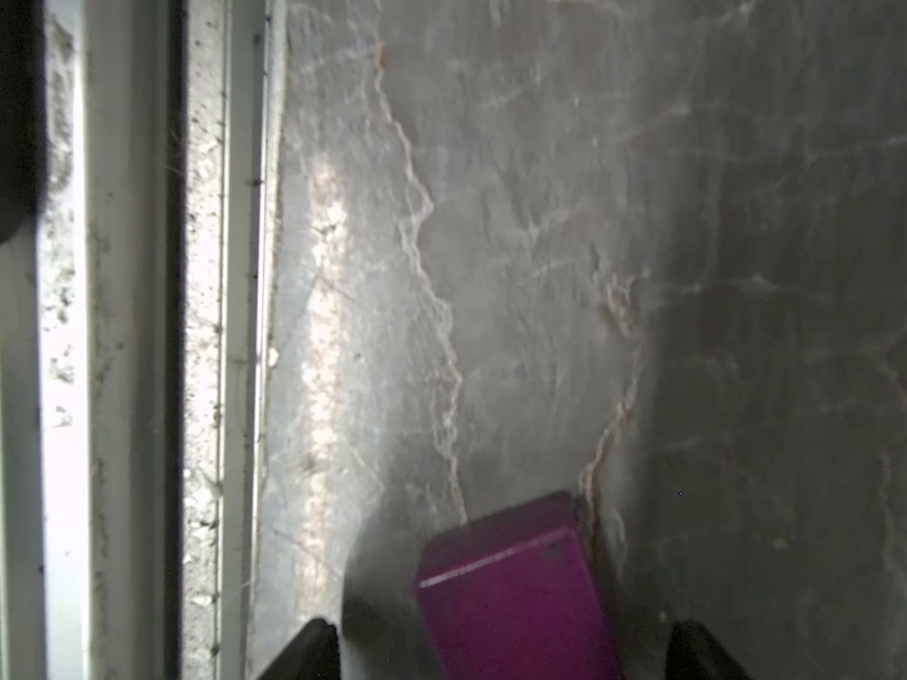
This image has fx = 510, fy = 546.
fingertips—the purple rectangular block at pixel (532, 652) distance?
roughly 0.01 meters
